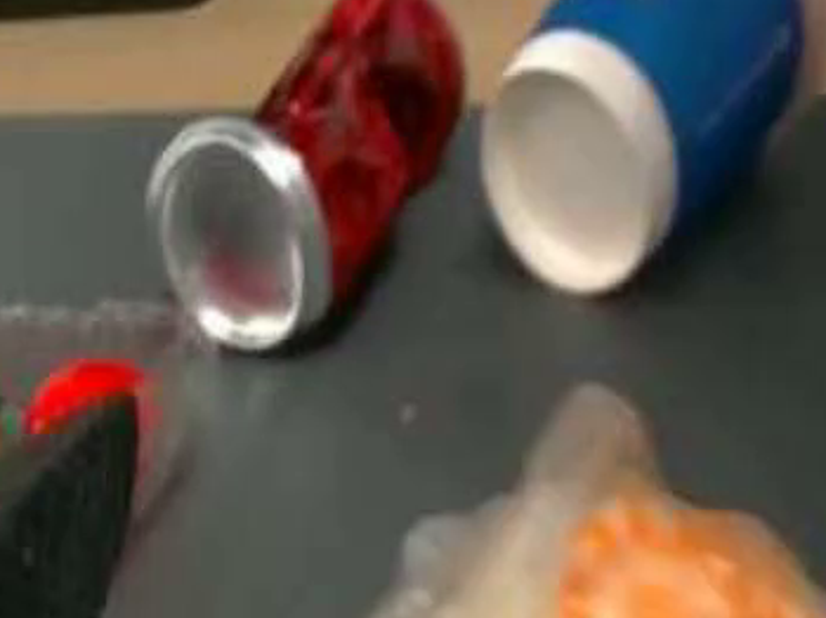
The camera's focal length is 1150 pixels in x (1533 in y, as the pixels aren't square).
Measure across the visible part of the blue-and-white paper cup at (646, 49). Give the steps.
Physical size ≈ 8.5 cm
Opposite edges: (552, 0), (781, 121)
Apparent size = √((781 − 552)² + (121 − 0)²) = 259 px
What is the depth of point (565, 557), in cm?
15.4
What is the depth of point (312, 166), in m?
0.317
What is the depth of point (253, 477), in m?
0.289
